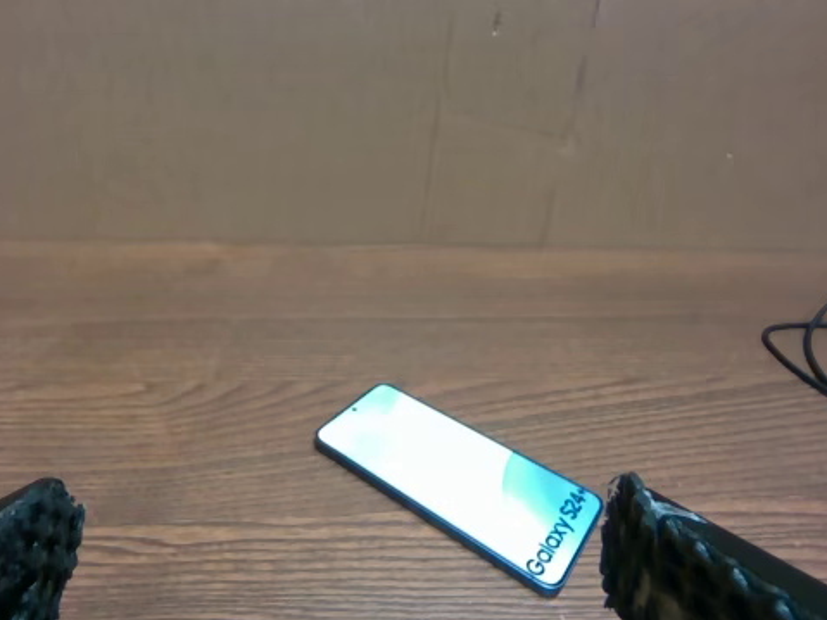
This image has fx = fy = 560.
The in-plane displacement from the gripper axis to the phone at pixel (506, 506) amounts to 87 mm right and 158 mm down.
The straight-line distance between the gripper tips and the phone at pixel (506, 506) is 240 mm.
